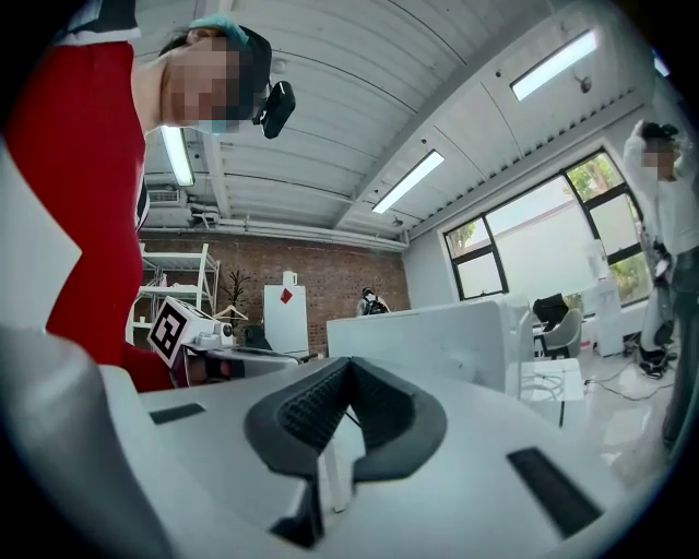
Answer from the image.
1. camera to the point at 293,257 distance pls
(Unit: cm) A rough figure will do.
Roughly 277cm.
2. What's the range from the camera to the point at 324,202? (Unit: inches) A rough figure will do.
Depth: 91in.
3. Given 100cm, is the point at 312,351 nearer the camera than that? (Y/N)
N
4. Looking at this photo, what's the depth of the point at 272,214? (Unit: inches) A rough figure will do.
The point at 272,214 sits about 94in away.
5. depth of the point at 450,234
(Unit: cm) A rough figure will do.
302cm, roughly.
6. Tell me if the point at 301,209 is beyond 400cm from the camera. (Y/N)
N
